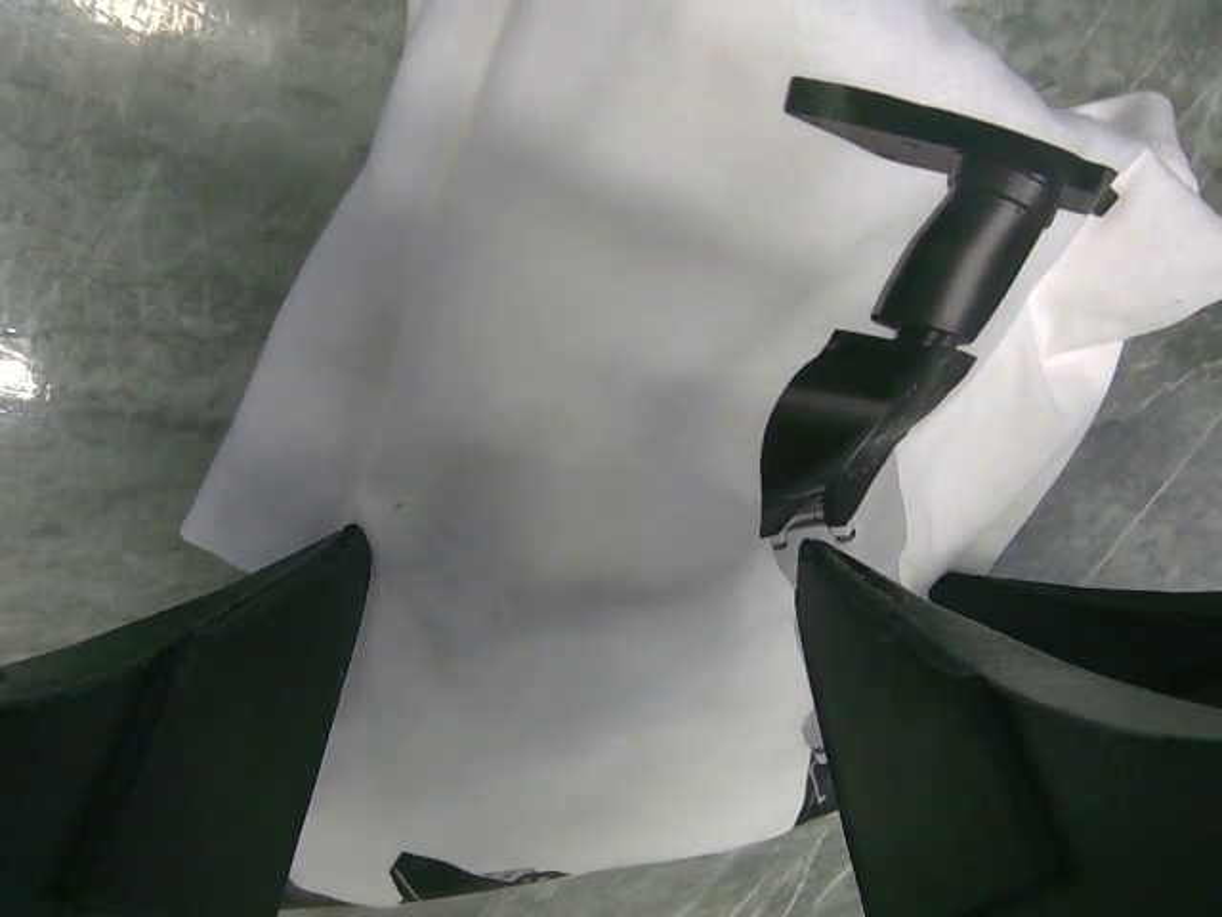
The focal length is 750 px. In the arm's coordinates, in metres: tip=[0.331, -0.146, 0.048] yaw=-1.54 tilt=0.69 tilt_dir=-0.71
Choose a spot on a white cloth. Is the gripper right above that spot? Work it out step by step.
White cloth: pixel (579, 268)
Going straight down, the gripper lands at: (566, 539)
Error right in the image ≈ 0.003 m
Error up in the image ≈ 0.054 m
Image right, in the arm's axes = (cos(yaw), sin(yaw)) = (cos(-1.54), sin(-1.54)) = (0.031, -1.000)
Image up, in the arm's axes = (-sin(yaw), cos(yaw)) = (1.000, 0.031)
Move = error right * image right + error up * image up = 0.003 * (0.031, -1.000) + 0.054 * (1.000, 0.031) = (0.054, -0.001) m
New position = tip + move = (0.331, -0.146) + (0.054, -0.001) = (0.385, -0.147) m
Distance to move = sqrt(0.054^2 + (-0.001)^2) = 0.054 m
Lined up (within 0.02 m)? 0.054 >= 0.02, so no
